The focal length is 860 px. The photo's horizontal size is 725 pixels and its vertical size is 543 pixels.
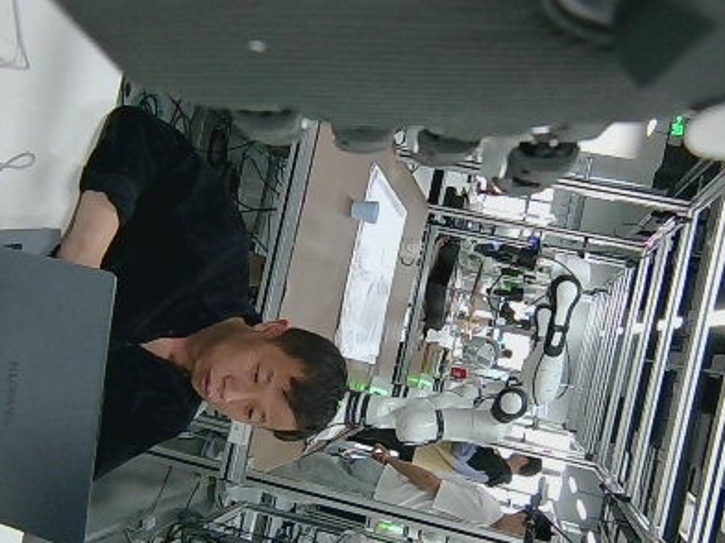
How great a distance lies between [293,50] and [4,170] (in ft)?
3.203

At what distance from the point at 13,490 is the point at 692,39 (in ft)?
3.168

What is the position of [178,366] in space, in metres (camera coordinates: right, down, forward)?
(-0.275, 0.143, 1.275)

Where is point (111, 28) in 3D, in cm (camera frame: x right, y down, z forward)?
(-2.7, -2.6, 9.6)

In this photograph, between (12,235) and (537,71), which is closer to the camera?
(537,71)

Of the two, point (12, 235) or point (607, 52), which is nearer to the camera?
point (607, 52)

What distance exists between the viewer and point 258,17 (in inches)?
3.56

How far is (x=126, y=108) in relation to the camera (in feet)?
3.827

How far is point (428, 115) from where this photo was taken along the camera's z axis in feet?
0.351

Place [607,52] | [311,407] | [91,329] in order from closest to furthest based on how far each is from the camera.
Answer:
[607,52], [91,329], [311,407]

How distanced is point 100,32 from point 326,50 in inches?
1.00

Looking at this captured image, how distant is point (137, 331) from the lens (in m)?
1.264

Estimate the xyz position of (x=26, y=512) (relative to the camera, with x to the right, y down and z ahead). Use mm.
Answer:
(-365, 262, 913)

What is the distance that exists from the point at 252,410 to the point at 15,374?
1.215ft

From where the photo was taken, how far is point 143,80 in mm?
106

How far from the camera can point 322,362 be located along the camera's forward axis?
118.3 cm

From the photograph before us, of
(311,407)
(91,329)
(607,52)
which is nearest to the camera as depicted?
(607,52)

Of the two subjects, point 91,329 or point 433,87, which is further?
point 91,329

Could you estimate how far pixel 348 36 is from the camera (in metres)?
0.092

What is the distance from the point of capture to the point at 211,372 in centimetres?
120.4

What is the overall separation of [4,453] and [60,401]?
92 millimetres

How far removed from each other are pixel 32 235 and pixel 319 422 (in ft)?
1.483

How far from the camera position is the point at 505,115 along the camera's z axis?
0.346 ft
